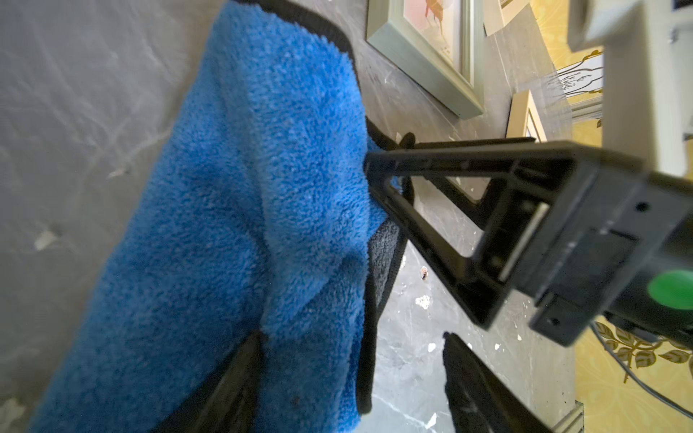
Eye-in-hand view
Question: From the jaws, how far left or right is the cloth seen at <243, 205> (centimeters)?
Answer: 4.2 centimeters to the left to line up with the cloth seen at <243, 205>.

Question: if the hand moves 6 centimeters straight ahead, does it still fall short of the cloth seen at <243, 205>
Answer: No

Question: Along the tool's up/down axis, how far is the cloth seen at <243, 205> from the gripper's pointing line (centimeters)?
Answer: Estimate: 4.6 centimeters up.

